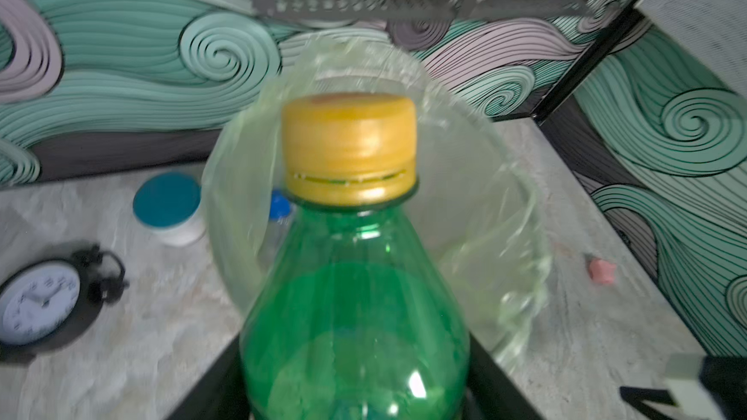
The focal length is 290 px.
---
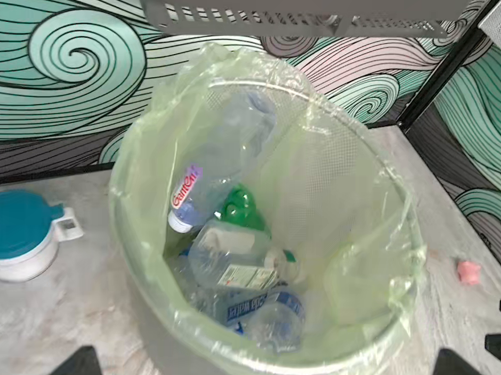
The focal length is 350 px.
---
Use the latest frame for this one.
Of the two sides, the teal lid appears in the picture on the left.
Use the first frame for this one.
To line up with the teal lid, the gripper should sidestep left.
